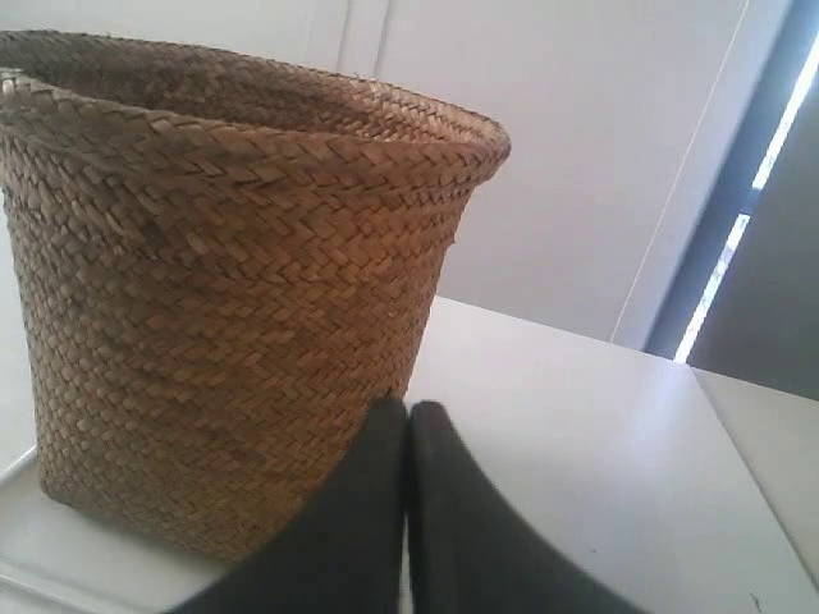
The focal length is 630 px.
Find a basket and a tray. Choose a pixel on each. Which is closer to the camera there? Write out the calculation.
Basket: at (218, 296), depth ≈ 25.8 cm
Tray: at (51, 563), depth ≈ 31.9 cm
Compare the depths: 25.8 < 31.9
Closer to the camera: basket
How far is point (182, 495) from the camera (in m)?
0.31
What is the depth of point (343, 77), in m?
0.44
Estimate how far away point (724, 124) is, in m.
0.93
